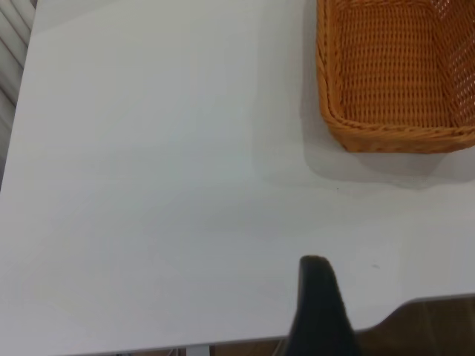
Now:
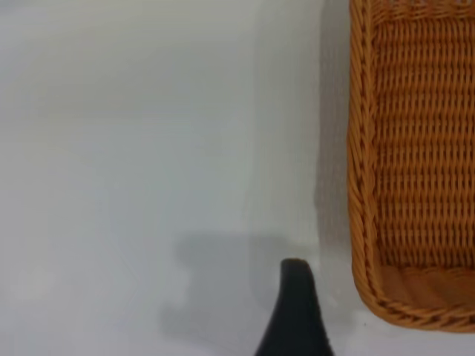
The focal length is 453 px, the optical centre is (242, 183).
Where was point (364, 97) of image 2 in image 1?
[326, 19]
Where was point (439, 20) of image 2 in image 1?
[381, 6]
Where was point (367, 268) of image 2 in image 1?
[329, 104]
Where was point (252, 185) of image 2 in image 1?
[255, 104]
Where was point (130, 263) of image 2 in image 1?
[166, 153]
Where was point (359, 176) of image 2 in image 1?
[323, 60]
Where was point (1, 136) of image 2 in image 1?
[81, 78]
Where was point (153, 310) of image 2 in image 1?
[181, 182]
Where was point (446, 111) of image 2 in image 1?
[389, 54]
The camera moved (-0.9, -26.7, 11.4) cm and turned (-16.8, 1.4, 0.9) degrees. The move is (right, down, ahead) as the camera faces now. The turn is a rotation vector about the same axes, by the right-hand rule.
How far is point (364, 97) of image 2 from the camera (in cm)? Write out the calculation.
Match in image 1: (326, 19)
Lens distortion: small
Corrected for the turn = (326, 19) rotated by (16.8, -1.4, -0.9) degrees = (324, -155)
Parallax in y = -155 - 97 = -252 px
Pixels from centre = -155 - 183 = -338 px
Depth = (focal length * move down - pixels from centre * move ahead) / parallax = (453 * (-26.7) - (-338) * 11.4) / (-252) = (-12095.1 - (-3853.2)) / (-252) = -8241.9 / (-252) = 32.7 cm
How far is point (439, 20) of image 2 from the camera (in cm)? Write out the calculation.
Match in image 1: (381, 6)
Lens distortion: small
Corrected for the turn = (381, 6) rotated by (16.8, -1.4, -0.9) degrees = (389, -173)
Parallax in y = -173 - 20 = -193 px
Pixels from centre = -173 - 183 = -356 px
Depth = (focal length * move down - pixels from centre * move ahead) / parallax = (453 * (-26.7) - (-356) * 11.4) / (-193) = (-12095.1 - (-4058.4)) / (-193) = -8036.7 / (-193) = 41.6 cm
